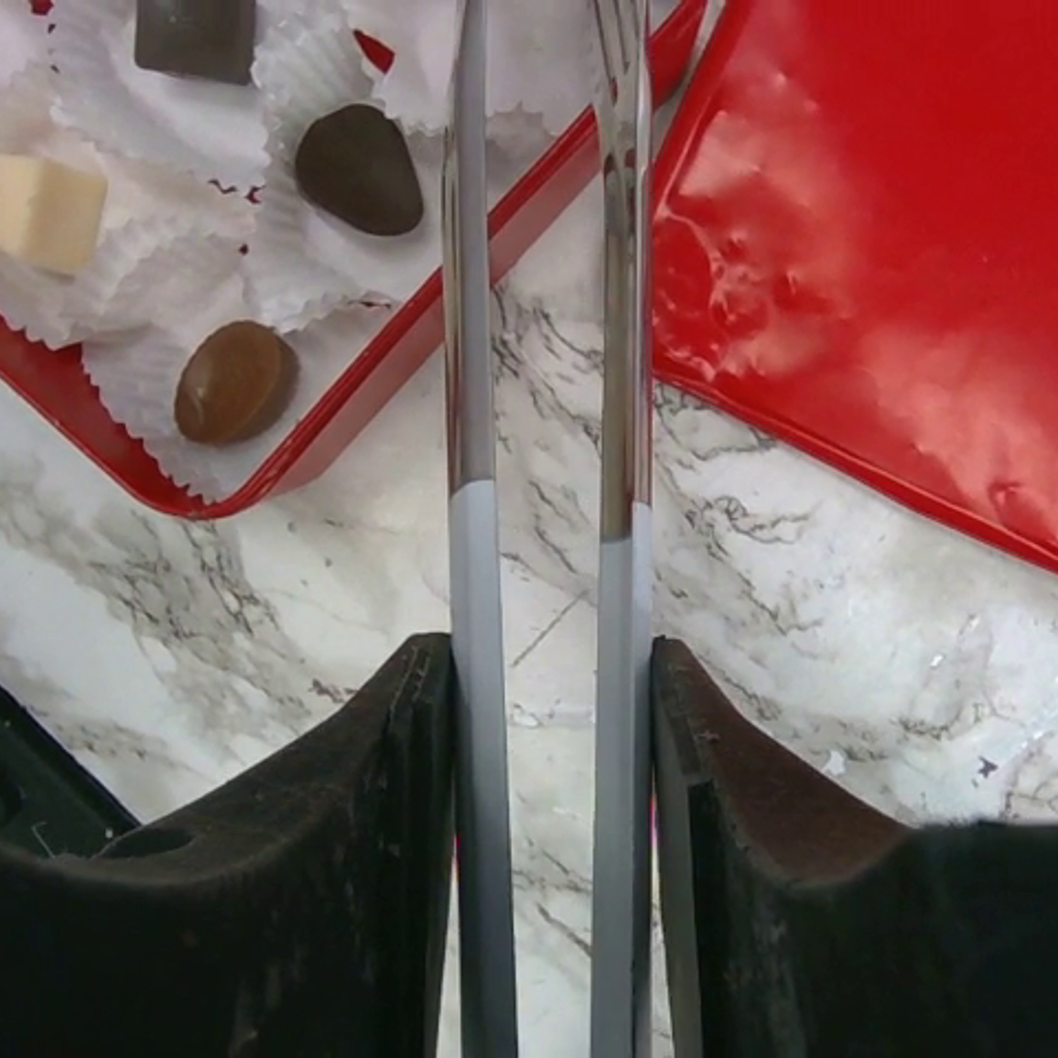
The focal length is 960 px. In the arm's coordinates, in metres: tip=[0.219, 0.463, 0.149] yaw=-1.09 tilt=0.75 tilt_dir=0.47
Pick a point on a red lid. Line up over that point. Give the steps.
Red lid: at (1034, 219)
Spot straight below the gripper: (573, 543)
Error right in the image ≈ 0.126 m
Error up in the image ≈ 0.089 m
Image right, in the arm's axes = (cos(yaw), sin(yaw)) = (cos(-1.09), sin(-1.09)) = (0.462, -0.887)
Image up, in the arm's axes = (-sin(yaw), cos(yaw)) = (0.887, 0.462)
Move = error right × image right + error up × image up = 0.126 × (0.462, -0.887) + 0.089 × (0.887, 0.462) = (0.137, -0.071) m
Target = tip + move = (0.219, 0.463) + (0.137, -0.071) = (0.356, 0.392) m
Distance to move = √(0.137² + (-0.071)²) = 0.154 m
Lined up already (within 0.02 m)? 0.154 ≥ 0.02, so no
